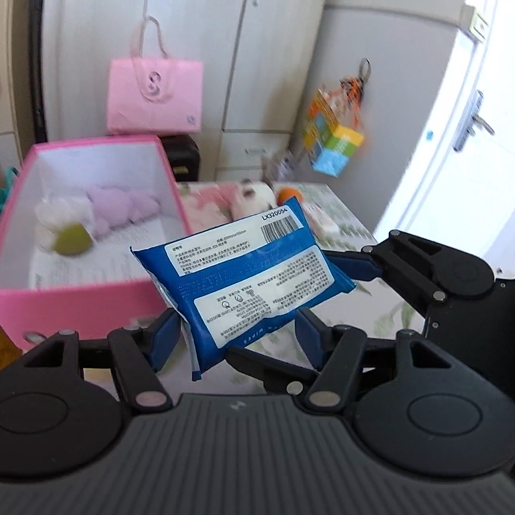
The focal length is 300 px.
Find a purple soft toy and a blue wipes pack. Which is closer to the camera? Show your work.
Purple soft toy: at (114, 206), depth ≈ 40.9 cm
Blue wipes pack: at (235, 281), depth ≈ 16.9 cm
Comparison: 16.9 < 40.9
Closer: blue wipes pack
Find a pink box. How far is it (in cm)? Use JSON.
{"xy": [101, 290], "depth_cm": 21.6}
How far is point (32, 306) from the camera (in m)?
0.20
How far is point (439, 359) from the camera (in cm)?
7.0
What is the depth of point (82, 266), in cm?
35.3
